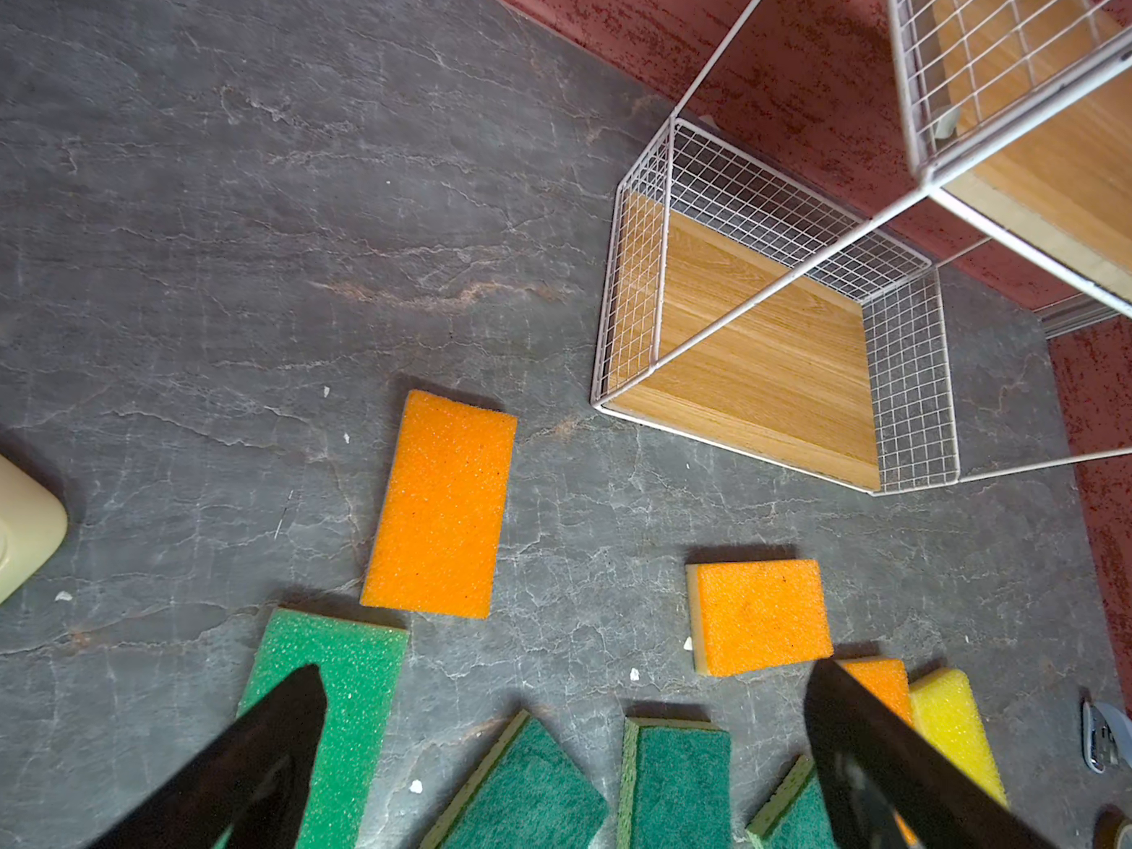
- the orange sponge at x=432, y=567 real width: 0.068 m.
